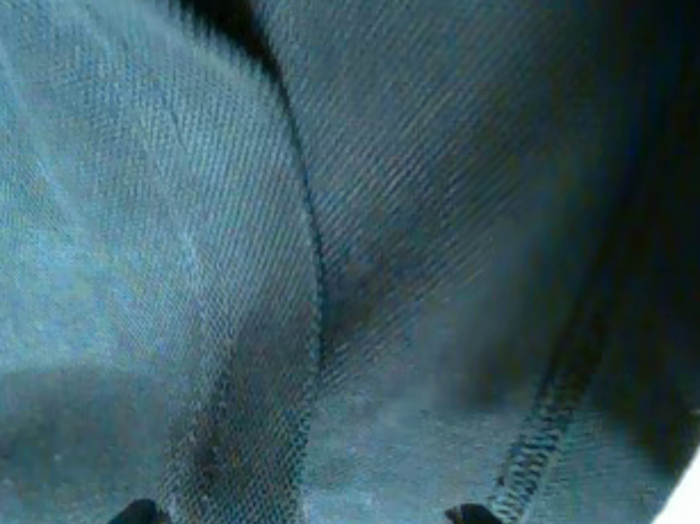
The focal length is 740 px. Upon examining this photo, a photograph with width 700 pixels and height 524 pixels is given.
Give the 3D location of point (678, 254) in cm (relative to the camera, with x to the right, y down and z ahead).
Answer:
(3.6, -0.1, 8.4)

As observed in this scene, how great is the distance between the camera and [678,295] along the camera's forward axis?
8.7 centimetres

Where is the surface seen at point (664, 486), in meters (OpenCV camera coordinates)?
(0.043, 0.031, 0.104)

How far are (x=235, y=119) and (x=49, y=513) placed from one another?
0.095m

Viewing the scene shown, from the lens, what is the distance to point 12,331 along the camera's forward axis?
12.1 cm

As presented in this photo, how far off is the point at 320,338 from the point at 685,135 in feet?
0.163

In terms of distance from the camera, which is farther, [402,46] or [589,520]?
[589,520]

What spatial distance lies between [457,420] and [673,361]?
0.029 metres

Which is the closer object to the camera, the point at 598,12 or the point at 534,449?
the point at 598,12

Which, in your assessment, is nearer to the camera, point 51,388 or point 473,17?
point 473,17

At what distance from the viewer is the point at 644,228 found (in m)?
0.084

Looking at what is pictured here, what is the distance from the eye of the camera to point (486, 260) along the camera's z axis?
9.1 centimetres

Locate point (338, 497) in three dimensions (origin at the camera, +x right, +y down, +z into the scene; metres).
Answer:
(-0.002, 0.037, 0.115)

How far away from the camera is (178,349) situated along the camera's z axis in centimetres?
10.8

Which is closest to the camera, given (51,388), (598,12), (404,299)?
(598,12)

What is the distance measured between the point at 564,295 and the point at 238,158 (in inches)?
1.69

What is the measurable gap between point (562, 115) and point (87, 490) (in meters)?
0.105

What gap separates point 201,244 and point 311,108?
0.081 ft

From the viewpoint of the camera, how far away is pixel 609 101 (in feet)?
0.254

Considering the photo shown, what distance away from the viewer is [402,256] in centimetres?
9.2

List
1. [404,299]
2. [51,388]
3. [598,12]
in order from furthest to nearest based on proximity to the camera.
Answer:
[51,388], [404,299], [598,12]

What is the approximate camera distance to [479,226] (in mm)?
89

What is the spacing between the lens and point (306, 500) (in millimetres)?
115
